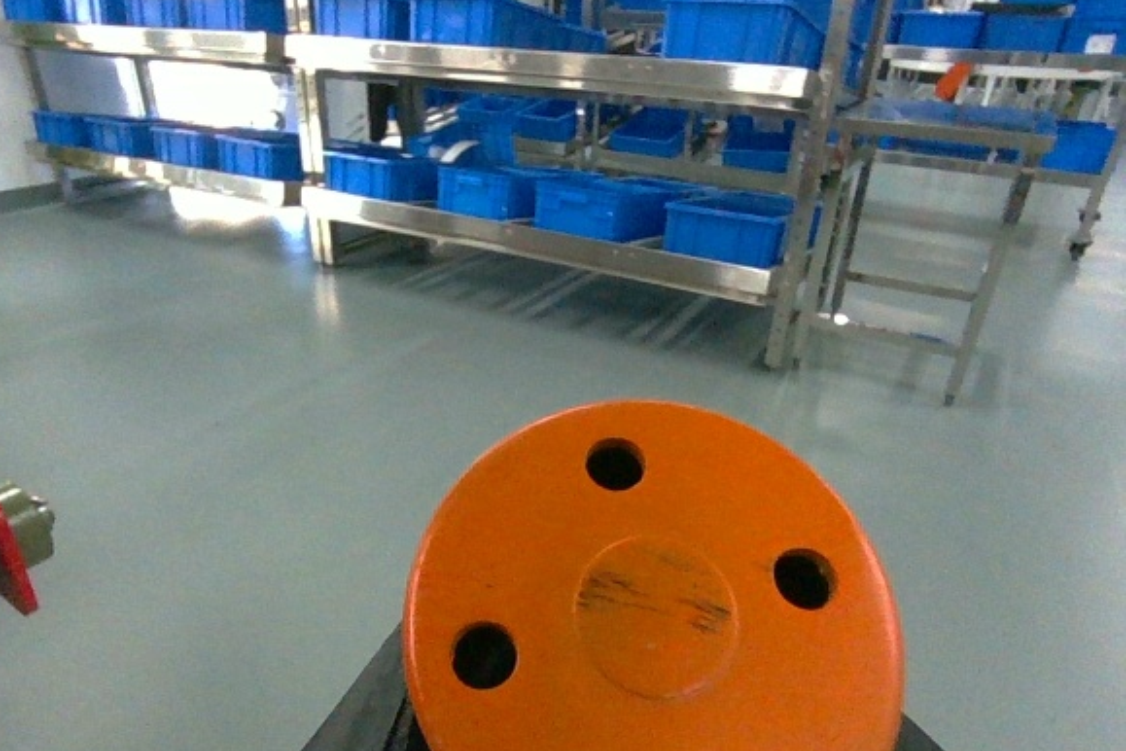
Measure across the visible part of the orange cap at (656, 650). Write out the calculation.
True span ~ 4.2 cm
Edges: (407, 650), (901, 650)
Apparent span = 901 - 407 = 494 px
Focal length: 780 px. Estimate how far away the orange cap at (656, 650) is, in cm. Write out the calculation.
Distance = focal length * true span / apparent span = 780 * 4.2 / 494 = 6.6 cm
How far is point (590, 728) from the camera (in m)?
0.066
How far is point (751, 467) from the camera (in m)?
0.070
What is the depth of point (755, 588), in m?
0.068
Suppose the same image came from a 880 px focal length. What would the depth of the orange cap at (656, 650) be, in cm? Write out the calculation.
Distance = focal length * true span / apparent span = 880 * 4.2 / 494 = 7.5 cm
